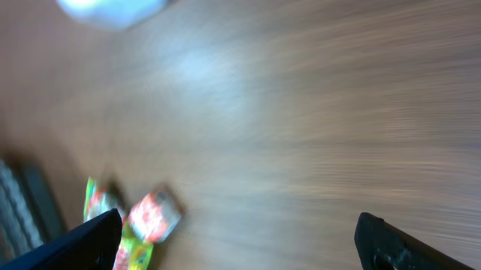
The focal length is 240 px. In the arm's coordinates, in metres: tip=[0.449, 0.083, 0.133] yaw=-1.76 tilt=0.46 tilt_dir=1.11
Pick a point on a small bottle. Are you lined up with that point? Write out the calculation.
Small bottle: pixel (110, 14)
Where the gripper would land: (309, 128)
Offset right in the image ≈ -0.203 m
Offset up in the image ≈ 0.105 m
Image right, in the arm's axes = (cos(yaw), sin(yaw)) = (cos(-1.76), sin(-1.76)) = (-0.188, -0.982)
Image up, in the arm's axes = (-sin(yaw), cos(yaw)) = (0.982, -0.188)
Move = offset right · image right + offset up · image up = -0.203 · (-0.188, -0.982) + 0.105 · (0.982, -0.188) = (0.141, 0.180) m
Goal = tip + move = (0.449, 0.083) + (0.141, 0.180) = (0.590, 0.263) m
Distance to move = √(0.141² + 0.180²) = 0.229 m
Lined up (within 0.02 m)? 0.229 ≥ 0.02, so no
